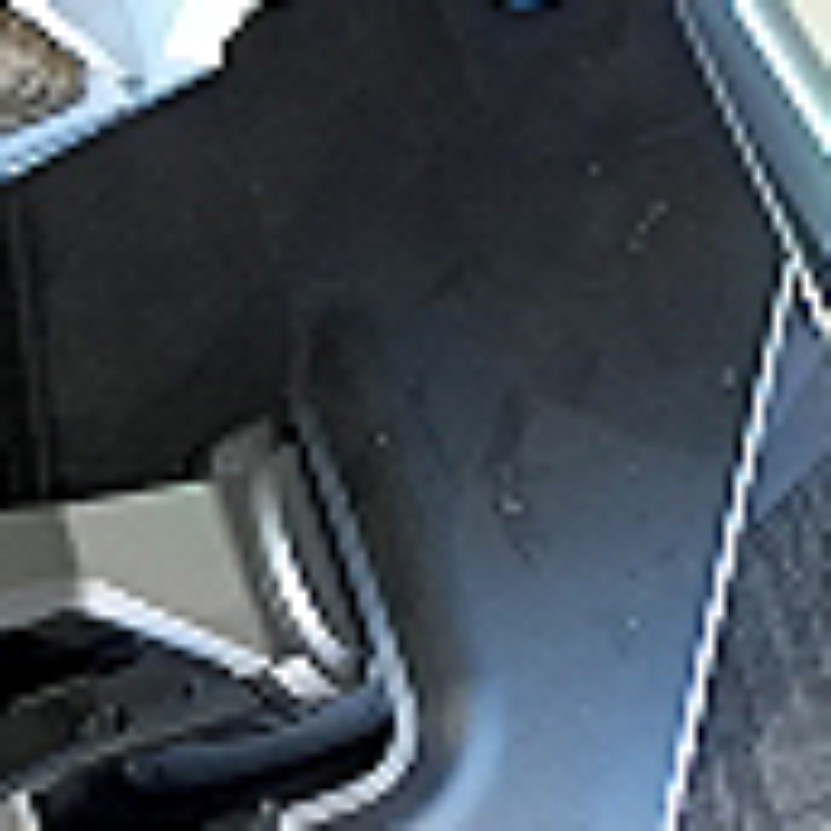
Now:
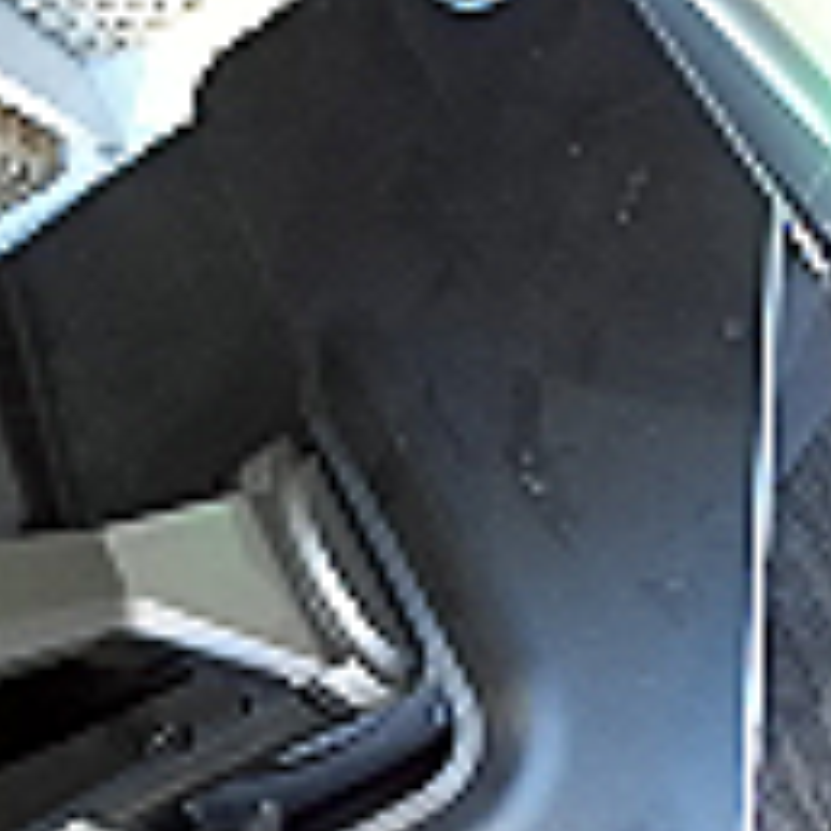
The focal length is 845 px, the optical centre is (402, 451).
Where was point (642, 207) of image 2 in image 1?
[656, 239]
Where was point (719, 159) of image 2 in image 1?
[742, 201]
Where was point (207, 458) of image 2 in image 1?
[190, 422]
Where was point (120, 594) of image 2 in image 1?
[74, 574]
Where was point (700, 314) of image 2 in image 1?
[697, 356]
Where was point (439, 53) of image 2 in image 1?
[478, 45]
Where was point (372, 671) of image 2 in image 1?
[319, 666]
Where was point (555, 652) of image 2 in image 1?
[502, 668]
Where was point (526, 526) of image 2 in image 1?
[493, 543]
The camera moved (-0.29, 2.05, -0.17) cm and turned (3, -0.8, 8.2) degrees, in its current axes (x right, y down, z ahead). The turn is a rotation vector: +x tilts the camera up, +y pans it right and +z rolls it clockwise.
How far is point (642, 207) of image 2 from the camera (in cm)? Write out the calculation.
Same point in image 1: (656, 239)
Lens distortion: small
With the camera's turn undone = (656, 239) rotated by (-3, 0.8, -8.2) degrees = (636, 250)
Parallax in y = 250 − 207 = 43 px
Pixels from centre = 250 − 451 = -201 px
Depth = (focal length × move down − pixels from centre × move ahead) ÷ parallax = (845 × 2.05 − (-201) × (-0.17)) ÷ 43 = (1732.25 − 34.17) ÷ 43 = 1698.08 ÷ 43 = 39.5 cm
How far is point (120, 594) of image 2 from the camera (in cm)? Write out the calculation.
Same point in image 1: (74, 574)
Lens distortion: small
With the camera's turn undone = (74, 574) rotated by (-3, 0.8, -8.2) degrees = (108, 664)
Parallax in y = 664 − 594 = 70 px
Pixels from centre = 664 − 451 = 213 px
Depth = (focal length × move down − pixels from centre × move ahead) ÷ parallax = (845 × 2.05 − 213 × (-0.17)) ÷ 70 = (1732.25 − (-36.21)) ÷ 70 = 1768.46 ÷ 70 = 25.3 cm
